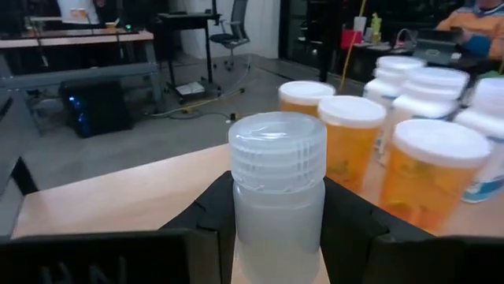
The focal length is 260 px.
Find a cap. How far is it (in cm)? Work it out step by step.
Position in the image: (277, 139)
Endpoints: (231, 152), (326, 152)
Size in pixels = 326 - 231 = 95 px
Actual size ≈ 3.2 cm
Distance from the camera = focal length * actual size / size in pixels = 260 * 3.2 / 95 = 8.8 cm
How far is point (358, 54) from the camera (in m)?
2.574
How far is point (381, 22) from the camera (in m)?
2.411
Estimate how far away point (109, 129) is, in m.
2.496
